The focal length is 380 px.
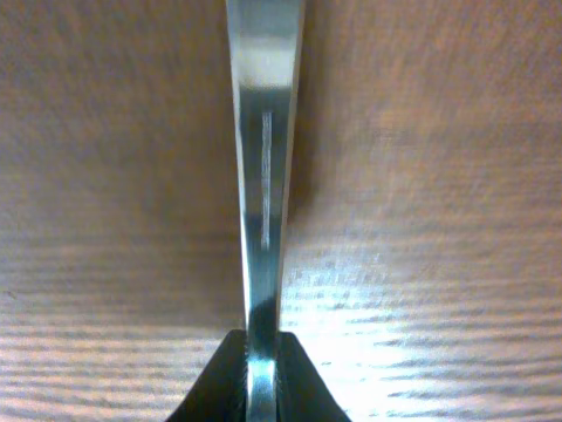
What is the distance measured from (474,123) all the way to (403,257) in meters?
0.04

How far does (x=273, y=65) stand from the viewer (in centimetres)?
8.7

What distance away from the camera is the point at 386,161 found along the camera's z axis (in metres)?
0.10

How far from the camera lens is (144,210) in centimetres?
9.4

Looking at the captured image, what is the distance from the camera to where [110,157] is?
0.295 feet

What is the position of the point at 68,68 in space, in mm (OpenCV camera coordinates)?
(-50, -33, 85)

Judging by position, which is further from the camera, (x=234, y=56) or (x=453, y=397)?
(x=453, y=397)

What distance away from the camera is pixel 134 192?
92mm

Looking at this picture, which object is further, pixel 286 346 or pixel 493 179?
pixel 493 179

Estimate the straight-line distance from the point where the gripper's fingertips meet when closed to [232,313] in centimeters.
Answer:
1.2

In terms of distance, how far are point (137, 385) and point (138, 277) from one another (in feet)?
0.10

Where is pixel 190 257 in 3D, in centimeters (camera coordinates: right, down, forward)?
(-2.4, 1.2, 9.7)

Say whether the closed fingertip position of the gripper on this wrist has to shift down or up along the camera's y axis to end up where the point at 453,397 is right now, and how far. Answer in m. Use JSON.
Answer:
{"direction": "down", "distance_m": 0.021}

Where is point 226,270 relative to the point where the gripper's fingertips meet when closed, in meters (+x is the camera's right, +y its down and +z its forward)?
(-0.008, -0.019, 0.004)

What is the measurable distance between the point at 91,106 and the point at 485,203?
0.10m

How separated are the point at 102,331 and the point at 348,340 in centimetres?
6.7

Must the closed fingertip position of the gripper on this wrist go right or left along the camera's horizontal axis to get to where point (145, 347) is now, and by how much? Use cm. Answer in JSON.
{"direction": "left", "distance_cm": 3.1}

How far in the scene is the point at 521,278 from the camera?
0.11 m

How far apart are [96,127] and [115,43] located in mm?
20

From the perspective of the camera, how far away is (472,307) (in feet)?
0.36

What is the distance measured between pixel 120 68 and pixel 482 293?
11.1 centimetres

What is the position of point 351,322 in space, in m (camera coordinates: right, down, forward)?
(0.019, 0.031, 0.106)

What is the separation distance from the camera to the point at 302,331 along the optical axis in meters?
0.10

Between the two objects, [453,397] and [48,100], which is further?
[453,397]

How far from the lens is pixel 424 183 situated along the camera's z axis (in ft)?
0.33
